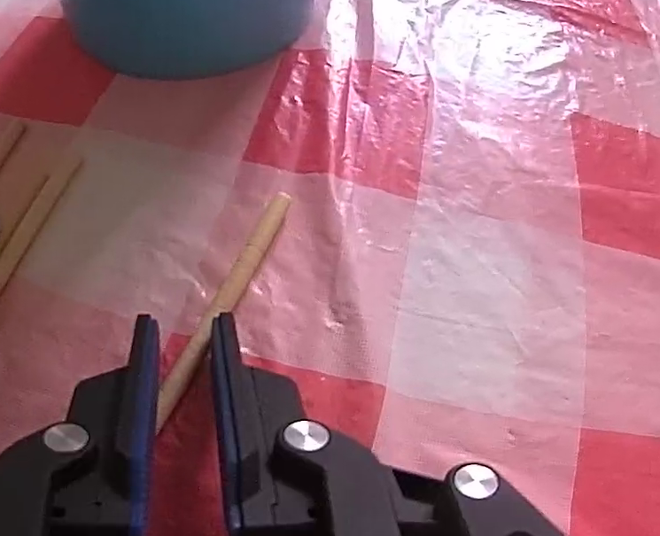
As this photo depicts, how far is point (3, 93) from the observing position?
165 millimetres

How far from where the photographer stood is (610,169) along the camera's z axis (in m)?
0.173

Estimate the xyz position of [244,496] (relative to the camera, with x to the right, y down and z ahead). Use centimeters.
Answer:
(-1.1, 3.4, 7.4)

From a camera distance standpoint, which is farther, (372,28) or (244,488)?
(372,28)

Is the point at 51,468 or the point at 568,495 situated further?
the point at 568,495

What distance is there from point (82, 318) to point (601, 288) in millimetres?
147

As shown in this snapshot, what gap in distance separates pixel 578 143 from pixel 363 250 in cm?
9.3

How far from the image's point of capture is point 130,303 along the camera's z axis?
0.134 metres

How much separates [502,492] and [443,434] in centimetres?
5.1

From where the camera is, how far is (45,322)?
12.8 cm

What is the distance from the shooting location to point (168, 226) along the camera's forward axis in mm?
146

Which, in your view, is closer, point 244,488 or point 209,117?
point 244,488

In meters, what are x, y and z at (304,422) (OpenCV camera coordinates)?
(-0.003, 0.025, 0.087)

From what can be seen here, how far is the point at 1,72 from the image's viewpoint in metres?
0.170

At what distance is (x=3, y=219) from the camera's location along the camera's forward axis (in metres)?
0.141

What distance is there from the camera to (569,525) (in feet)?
0.378

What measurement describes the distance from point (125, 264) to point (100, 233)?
0.013 metres

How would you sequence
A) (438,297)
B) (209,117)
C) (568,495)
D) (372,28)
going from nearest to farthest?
(568,495)
(438,297)
(209,117)
(372,28)

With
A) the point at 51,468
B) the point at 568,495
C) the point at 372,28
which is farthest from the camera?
the point at 372,28

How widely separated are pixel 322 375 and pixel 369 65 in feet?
0.368

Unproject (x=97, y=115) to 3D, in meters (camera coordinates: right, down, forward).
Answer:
(-0.076, -0.050, 0.164)

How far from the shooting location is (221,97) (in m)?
0.172

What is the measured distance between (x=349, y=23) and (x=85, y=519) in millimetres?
189
